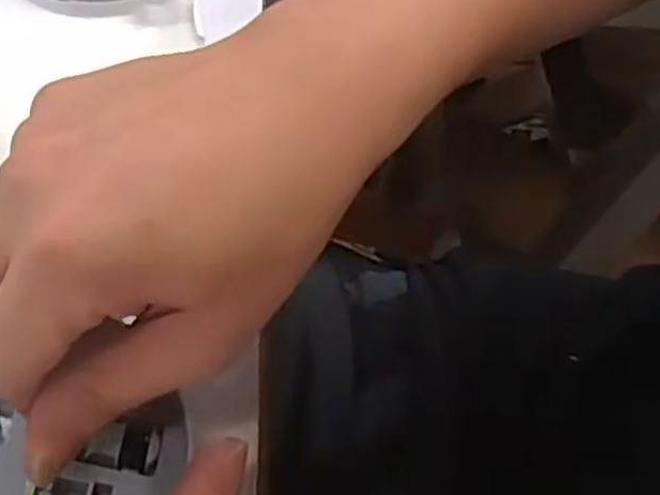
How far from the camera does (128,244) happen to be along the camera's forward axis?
0.185m

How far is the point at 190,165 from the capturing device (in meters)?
0.196

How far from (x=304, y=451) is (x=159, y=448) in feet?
0.560

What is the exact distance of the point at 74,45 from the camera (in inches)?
13.65

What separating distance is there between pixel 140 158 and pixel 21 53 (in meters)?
0.181

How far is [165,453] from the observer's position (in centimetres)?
24.8

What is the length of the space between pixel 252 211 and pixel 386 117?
48 mm

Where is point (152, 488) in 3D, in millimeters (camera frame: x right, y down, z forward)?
(-52, 70, 240)

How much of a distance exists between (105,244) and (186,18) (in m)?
0.208

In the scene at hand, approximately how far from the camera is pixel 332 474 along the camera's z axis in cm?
41.0

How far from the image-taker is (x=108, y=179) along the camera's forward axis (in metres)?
0.189

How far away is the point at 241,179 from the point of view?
0.198m

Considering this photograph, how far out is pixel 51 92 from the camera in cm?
22.6

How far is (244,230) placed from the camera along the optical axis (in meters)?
0.197

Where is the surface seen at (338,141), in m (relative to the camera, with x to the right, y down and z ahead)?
(0.001, -0.027, 0.211)

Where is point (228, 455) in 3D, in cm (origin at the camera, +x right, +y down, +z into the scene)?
(-2.8, 5.5, 22.2)

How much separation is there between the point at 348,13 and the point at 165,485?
146 millimetres
